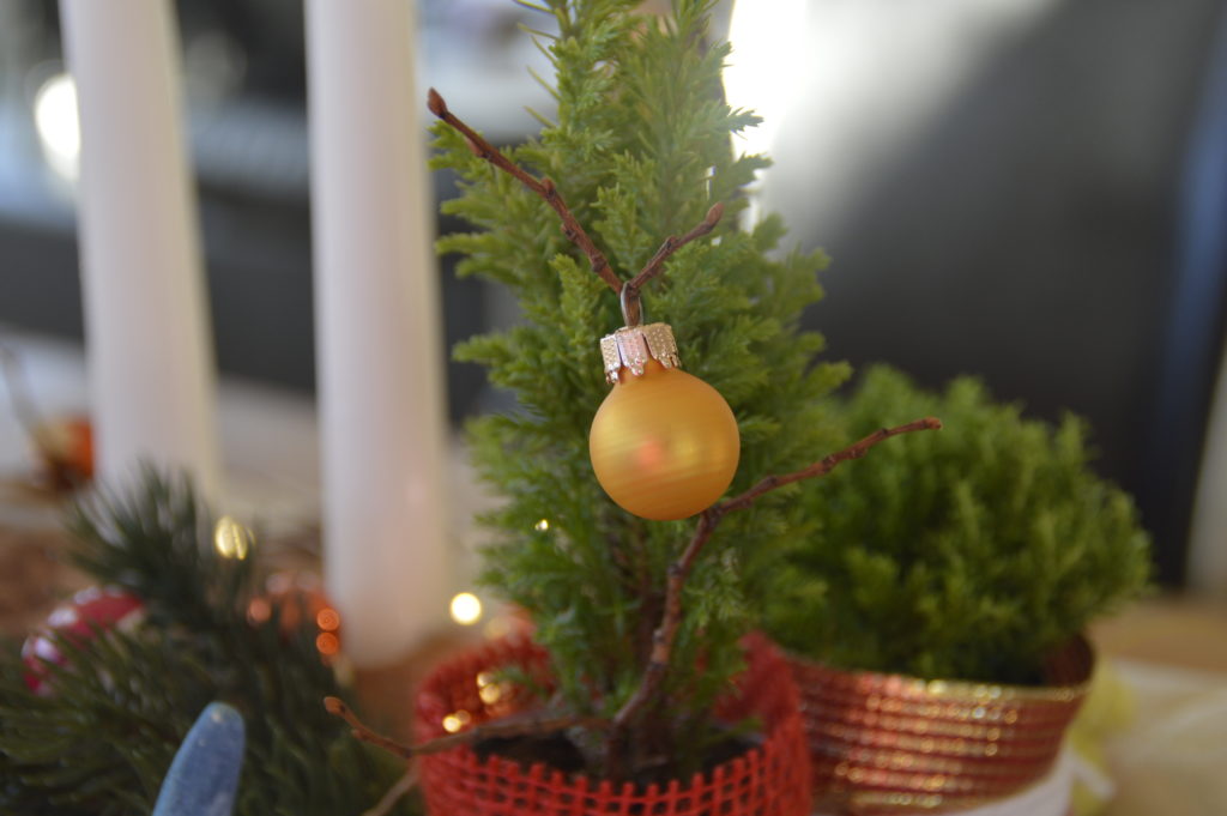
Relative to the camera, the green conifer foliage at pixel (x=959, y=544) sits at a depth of 441 millimetres.
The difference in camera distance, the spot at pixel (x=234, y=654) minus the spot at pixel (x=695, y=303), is 89 millimetres.
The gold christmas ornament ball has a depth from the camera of 318 millimetres.
